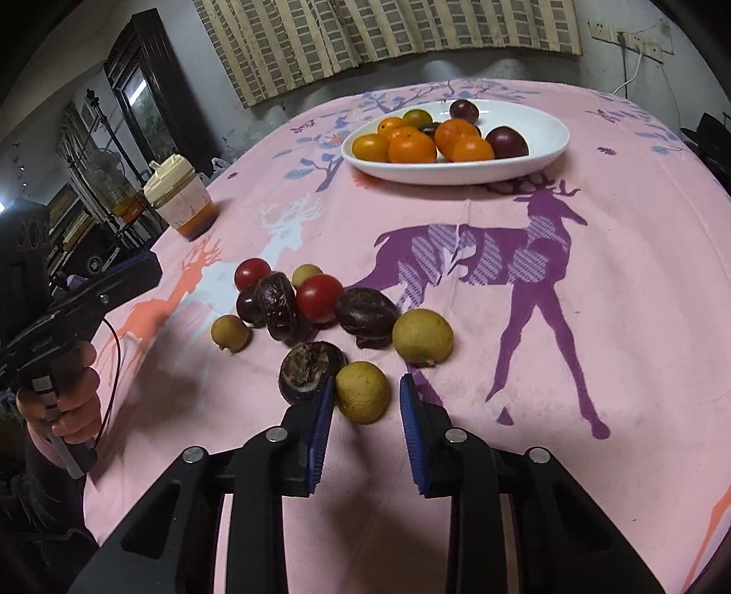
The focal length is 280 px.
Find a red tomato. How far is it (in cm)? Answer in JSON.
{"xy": [318, 294], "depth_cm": 15.7}
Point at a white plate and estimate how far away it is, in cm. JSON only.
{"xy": [544, 133], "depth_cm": 21.9}
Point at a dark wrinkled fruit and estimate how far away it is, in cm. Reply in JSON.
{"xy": [366, 314], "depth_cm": 13.9}
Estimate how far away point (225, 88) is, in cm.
97.2
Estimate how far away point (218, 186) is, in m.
0.45
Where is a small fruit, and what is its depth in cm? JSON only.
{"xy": [361, 384], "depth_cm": 11.9}
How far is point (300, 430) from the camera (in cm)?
8.0
